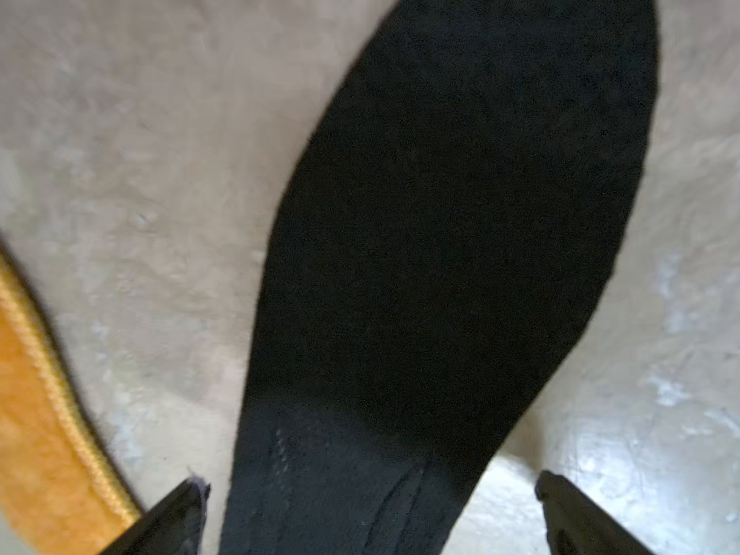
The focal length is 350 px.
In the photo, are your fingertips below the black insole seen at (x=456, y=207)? Yes
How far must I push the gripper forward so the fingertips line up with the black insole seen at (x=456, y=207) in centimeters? About 2 centimeters
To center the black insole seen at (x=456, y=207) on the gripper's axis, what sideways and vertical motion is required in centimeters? 2 centimeters to the right; 7 centimeters up
